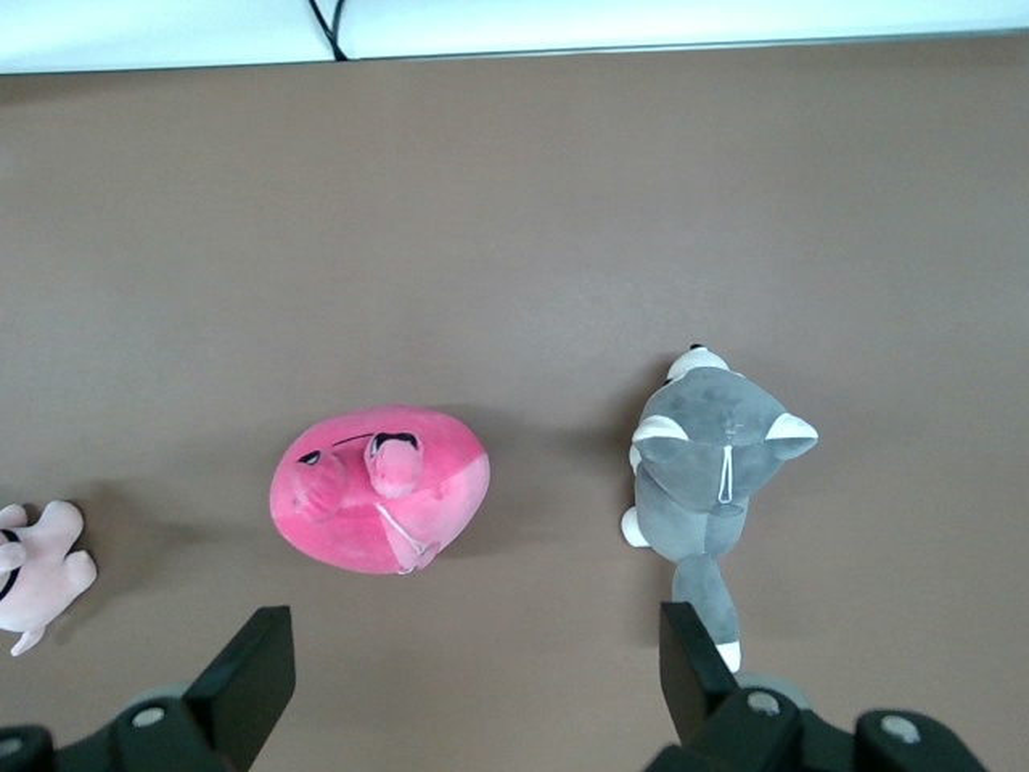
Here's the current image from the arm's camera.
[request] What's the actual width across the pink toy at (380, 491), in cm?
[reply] 18.0 centimeters.
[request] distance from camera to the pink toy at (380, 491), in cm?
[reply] 45.4 centimeters.
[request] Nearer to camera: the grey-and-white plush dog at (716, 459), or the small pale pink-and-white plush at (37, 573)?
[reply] The grey-and-white plush dog.
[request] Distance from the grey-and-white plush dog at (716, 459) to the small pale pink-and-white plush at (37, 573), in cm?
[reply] 61.7 centimeters.
